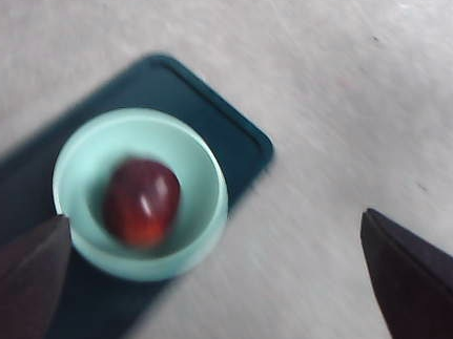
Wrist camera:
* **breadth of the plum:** 5.6cm
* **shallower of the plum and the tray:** The plum
